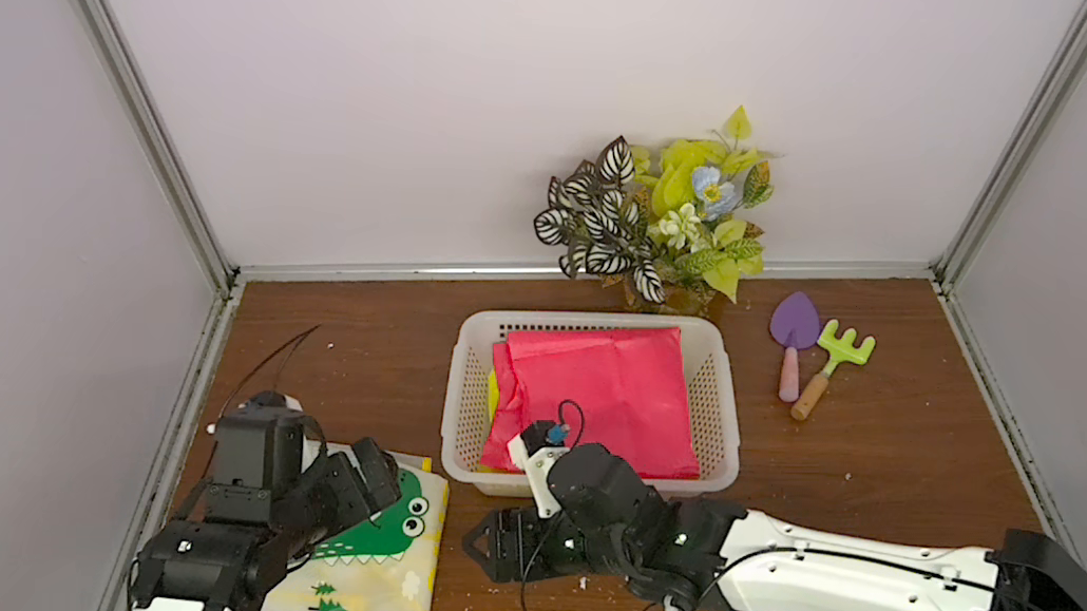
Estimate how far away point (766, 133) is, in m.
1.048
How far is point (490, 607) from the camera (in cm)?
89.6
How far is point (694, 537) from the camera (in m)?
0.593
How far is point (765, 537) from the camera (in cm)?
56.4
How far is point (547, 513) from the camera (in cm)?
71.4
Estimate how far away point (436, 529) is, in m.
0.918
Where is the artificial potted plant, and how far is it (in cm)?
(673, 224), 96.0 cm
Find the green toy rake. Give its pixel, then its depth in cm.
(838, 346), 113.4 cm
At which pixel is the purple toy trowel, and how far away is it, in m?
(795, 323), 1.159 m
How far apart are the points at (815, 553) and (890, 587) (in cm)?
5.5
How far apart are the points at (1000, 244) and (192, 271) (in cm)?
125.8
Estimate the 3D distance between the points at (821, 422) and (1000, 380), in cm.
32.4
